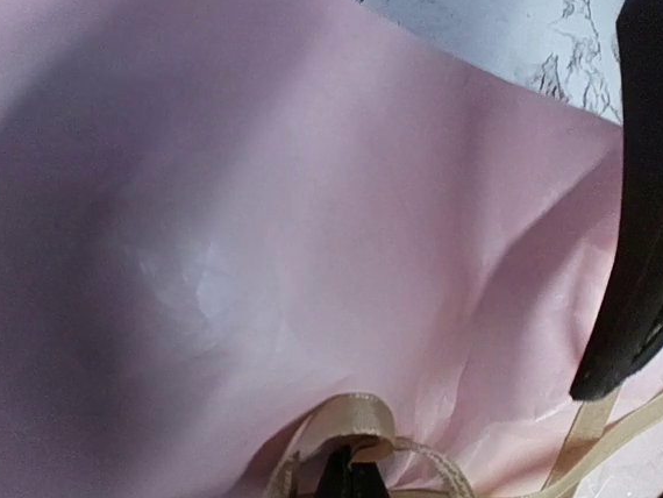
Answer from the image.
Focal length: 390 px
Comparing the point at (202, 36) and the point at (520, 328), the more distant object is the point at (202, 36).
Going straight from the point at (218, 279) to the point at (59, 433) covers 7.5 cm.
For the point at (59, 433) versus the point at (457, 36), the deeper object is the point at (457, 36).
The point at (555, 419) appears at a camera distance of 9.9 cm.
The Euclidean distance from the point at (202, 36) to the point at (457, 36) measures 12.3 cm.
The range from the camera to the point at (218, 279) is 11.3 cm.
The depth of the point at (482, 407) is 10.3 cm.
